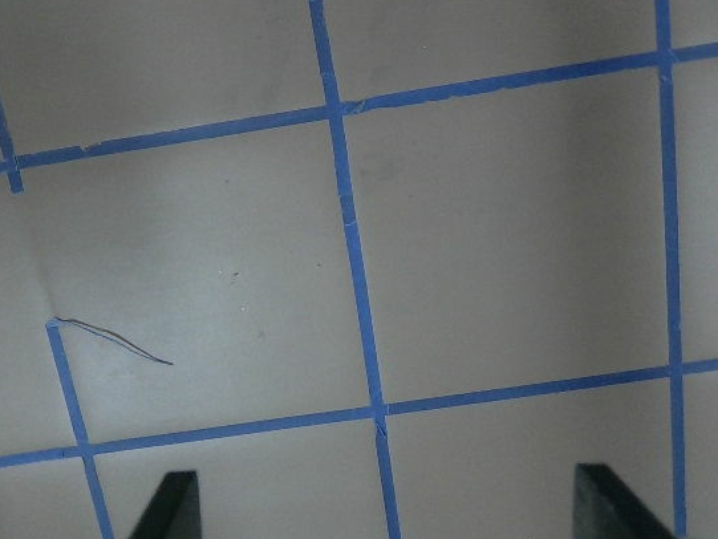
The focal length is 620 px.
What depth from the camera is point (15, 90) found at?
441 mm

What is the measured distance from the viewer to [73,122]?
1.467ft

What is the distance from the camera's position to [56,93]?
44.2 centimetres

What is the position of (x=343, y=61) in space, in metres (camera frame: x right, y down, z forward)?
(-0.011, -0.149, 0.441)

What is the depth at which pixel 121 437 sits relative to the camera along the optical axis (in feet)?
1.665

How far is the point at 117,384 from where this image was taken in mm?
496

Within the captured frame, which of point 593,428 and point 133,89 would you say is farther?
point 593,428

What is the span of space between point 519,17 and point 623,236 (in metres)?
0.180

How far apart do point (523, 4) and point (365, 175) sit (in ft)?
0.532

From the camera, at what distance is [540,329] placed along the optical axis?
19.34 inches

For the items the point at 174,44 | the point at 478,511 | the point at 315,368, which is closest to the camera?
the point at 174,44

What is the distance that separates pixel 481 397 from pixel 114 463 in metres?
0.309

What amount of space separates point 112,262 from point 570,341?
1.193ft

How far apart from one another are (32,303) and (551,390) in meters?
0.419

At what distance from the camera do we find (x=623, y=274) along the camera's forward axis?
1.579 feet

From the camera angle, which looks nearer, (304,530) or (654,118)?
(654,118)

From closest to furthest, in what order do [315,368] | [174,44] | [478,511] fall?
1. [174,44]
2. [315,368]
3. [478,511]

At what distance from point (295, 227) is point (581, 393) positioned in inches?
10.44

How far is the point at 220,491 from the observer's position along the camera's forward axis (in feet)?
1.710

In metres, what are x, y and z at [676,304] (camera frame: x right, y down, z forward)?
(0.246, 0.027, 0.488)

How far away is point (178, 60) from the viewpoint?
43.8 centimetres

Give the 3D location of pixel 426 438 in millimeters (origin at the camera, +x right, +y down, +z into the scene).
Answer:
(55, 139, 512)

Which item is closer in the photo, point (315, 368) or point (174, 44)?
point (174, 44)
